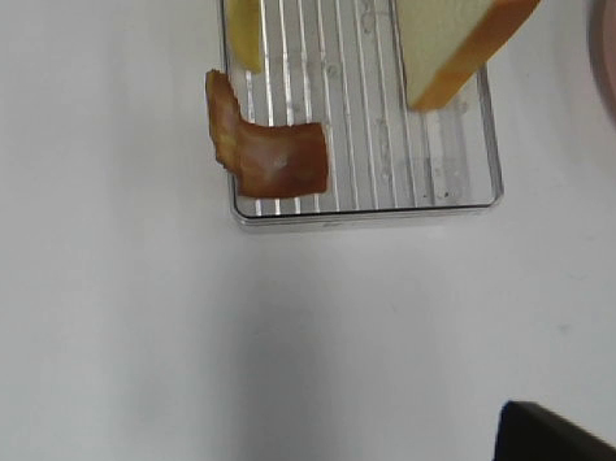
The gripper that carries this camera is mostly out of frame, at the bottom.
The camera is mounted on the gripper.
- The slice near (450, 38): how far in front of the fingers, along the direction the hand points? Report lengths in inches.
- about 9.1 in
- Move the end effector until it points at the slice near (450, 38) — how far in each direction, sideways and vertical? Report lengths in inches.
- 4.2 in to the right and 2.9 in up
